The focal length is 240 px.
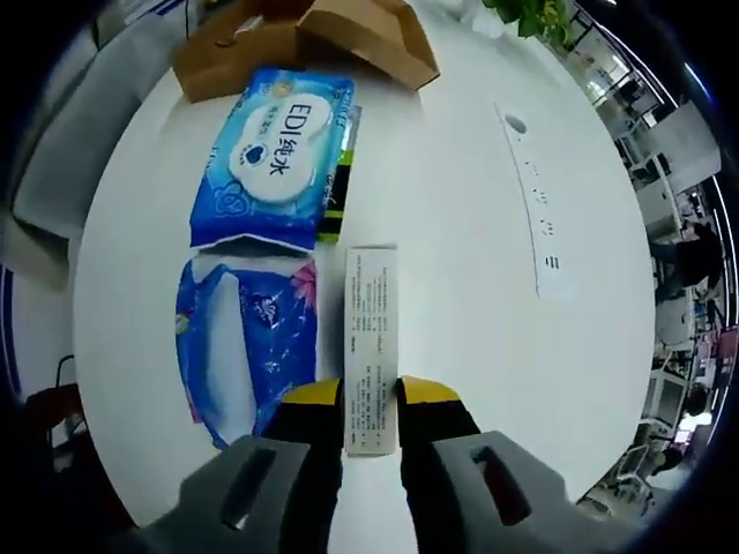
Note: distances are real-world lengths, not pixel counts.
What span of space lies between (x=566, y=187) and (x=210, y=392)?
45.4 cm

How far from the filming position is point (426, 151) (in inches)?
8.66

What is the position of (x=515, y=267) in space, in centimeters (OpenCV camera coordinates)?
(14.5, -0.6, 21.3)

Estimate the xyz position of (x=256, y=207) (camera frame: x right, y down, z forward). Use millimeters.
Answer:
(-79, -46, 153)

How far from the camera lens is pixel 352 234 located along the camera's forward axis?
19.1cm

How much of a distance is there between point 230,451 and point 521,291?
25.3 cm

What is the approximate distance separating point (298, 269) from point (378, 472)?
18.2cm

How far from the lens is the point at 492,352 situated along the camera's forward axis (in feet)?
0.633

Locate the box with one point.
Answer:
[312, 35]

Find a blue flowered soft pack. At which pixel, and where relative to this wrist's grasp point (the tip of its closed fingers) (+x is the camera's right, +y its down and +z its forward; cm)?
(246, 335), offset (-7.7, -2.2, -1.4)

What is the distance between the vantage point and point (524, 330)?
0.664ft

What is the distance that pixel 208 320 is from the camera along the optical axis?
0.365 ft

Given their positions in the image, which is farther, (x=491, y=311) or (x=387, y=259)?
(x=491, y=311)

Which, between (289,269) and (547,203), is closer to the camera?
(289,269)

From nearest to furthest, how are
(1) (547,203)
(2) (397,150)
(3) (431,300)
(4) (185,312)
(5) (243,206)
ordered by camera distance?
(4) (185,312) → (5) (243,206) → (3) (431,300) → (2) (397,150) → (1) (547,203)

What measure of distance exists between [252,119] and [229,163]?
0.048m

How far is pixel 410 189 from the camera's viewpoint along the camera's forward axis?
20.8 cm

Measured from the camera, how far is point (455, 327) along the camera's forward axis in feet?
0.628

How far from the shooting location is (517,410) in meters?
0.187

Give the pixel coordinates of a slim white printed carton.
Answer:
(372, 329)
